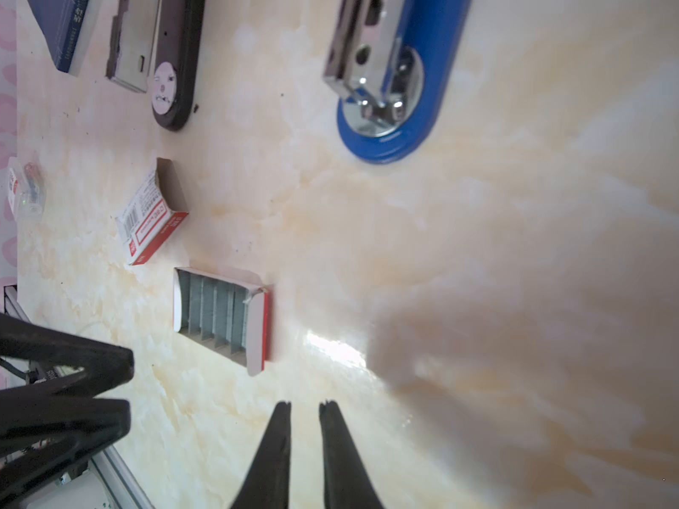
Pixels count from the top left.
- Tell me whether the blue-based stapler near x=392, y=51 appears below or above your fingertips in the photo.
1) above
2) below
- 1
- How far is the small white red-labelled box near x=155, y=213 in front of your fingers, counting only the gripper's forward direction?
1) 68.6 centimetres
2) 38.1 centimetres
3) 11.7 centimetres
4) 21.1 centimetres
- 3
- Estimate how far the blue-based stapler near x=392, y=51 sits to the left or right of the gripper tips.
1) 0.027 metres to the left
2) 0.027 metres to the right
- 2
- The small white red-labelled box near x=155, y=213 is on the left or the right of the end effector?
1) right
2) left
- 2
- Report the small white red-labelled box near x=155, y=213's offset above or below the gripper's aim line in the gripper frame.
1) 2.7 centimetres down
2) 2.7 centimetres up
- 2
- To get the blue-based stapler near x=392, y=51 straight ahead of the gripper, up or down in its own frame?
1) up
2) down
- 1
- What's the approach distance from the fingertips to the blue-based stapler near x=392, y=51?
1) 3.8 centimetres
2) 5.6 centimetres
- 1
